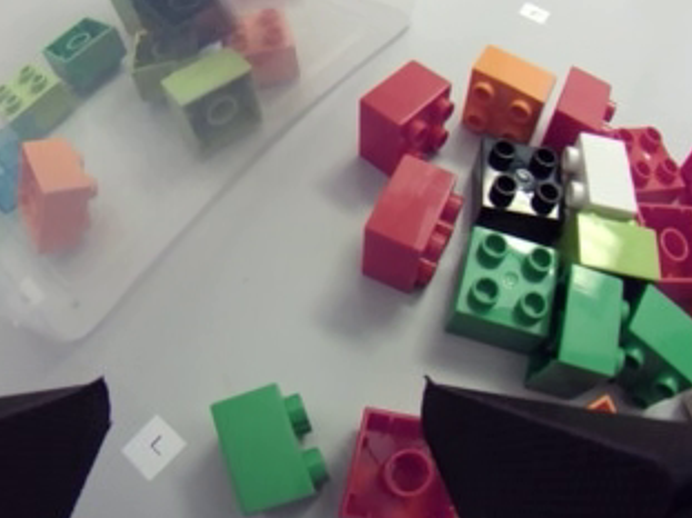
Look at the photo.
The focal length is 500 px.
<question>Say the depth of the green brick located at (268, 447). Reply in plain English.</question>
<answer>I'd estimate 12.1 centimetres.</answer>
<question>Judge whether the red brick located at (397, 474) lies more than 28 centimetres away from the camera. (yes/no)</question>
<answer>no</answer>
<question>Which of these two is further from the camera: the spot at (501, 183), the spot at (34, 454)? Reply in plain English.</question>
<answer>Farther: the spot at (501, 183)</answer>
<question>Looking at this photo, would you say the spot at (176, 61) is nearer to the camera than the spot at (548, 390)? (yes/no)</question>
<answer>yes</answer>
<question>I'm wondering how far the green brick located at (268, 447) is from the red brick located at (397, 474). Reply in plain English.</question>
<answer>3.8 centimetres</answer>
<question>camera to the spot at (579, 250) distance pls
Reply in plain English.</question>
<answer>That's 14.7 centimetres.</answer>
